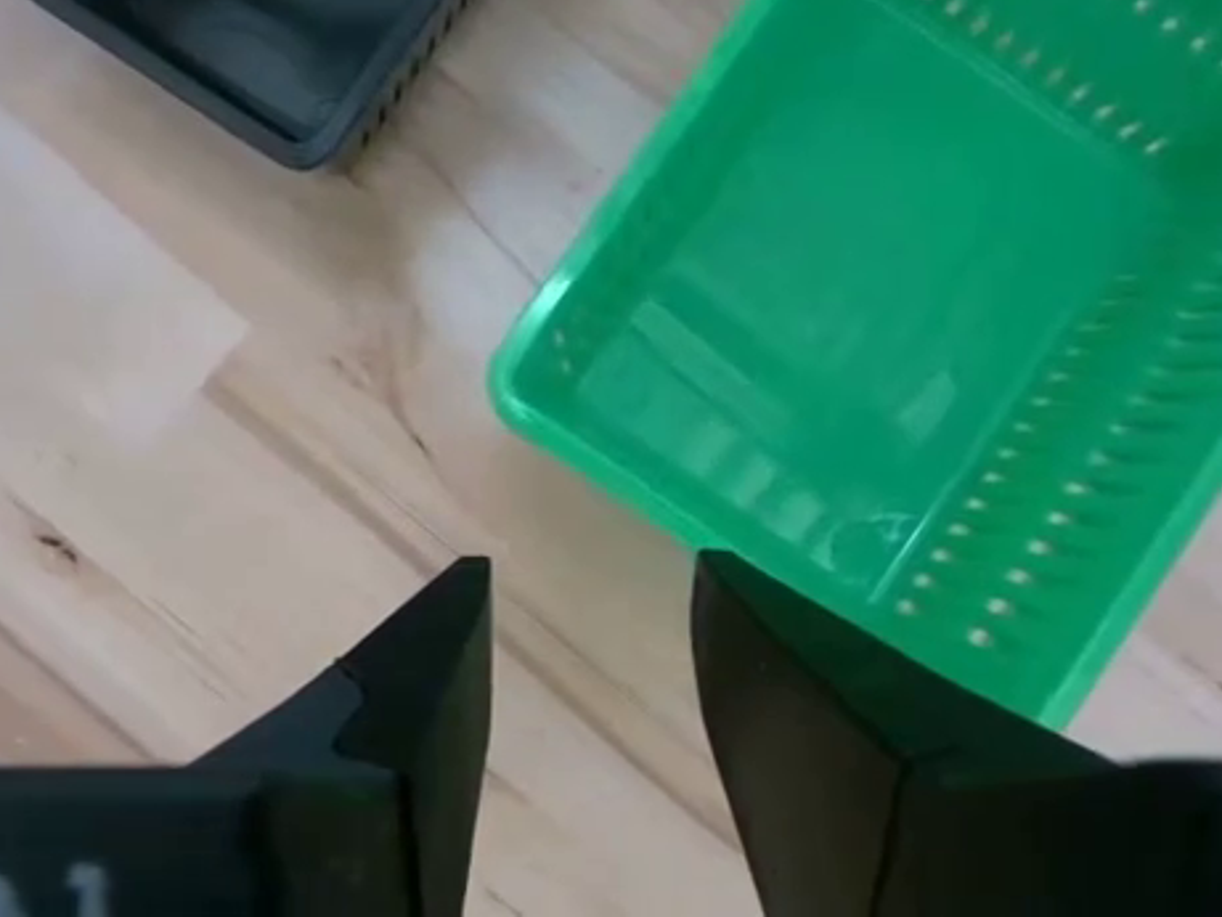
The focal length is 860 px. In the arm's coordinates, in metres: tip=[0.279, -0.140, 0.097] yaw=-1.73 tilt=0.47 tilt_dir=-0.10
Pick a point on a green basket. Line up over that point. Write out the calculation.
Green basket: at (921, 329)
Spot straight below the gripper: (562, 562)
Offset right in the picture: about 0.092 m
Offset up in the picture: about 0.059 m
Picture right, in the arm's axes = (cos(yaw), sin(yaw)) = (cos(-1.73), sin(-1.73)) = (-0.159, -0.987)
Picture up, in the arm's axes = (-sin(yaw), cos(yaw)) = (0.987, -0.159)
Move = offset right * picture right + offset up * picture up = 0.092 * (-0.159, -0.987) + 0.059 * (0.987, -0.159) = (0.044, -0.100) m
Goal = tip + move = (0.279, -0.140) + (0.044, -0.100) = (0.323, -0.240) m
Distance to move = sqrt(0.044^2 + (-0.100)^2) = 0.109 m
Lined up already (within 0.02 m)? 0.109 >= 0.02, so no
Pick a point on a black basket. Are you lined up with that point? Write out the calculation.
Black basket: at (284, 43)
Spot straight below the gripper: (562, 562)
Offset right in the picture: about -0.074 m
Offset up in the picture: about 0.136 m
Picture right, in the arm's axes = (cos(yaw), sin(yaw)) = (cos(-1.73), sin(-1.73)) = (-0.159, -0.987)
Picture up, in the arm's axes = (-sin(yaw), cos(yaw)) = (0.987, -0.159)
Move = offset right * picture right + offset up * picture up = -0.074 * (-0.159, -0.987) + 0.136 * (0.987, -0.159) = (0.146, 0.051) m
Goal = tip + move = (0.279, -0.140) + (0.146, 0.051) = (0.425, -0.089) m
Distance to move = sqrt(0.146^2 + 0.051^2) = 0.155 m
Lined up (within 0.02 m)? 0.155 >= 0.02, so no
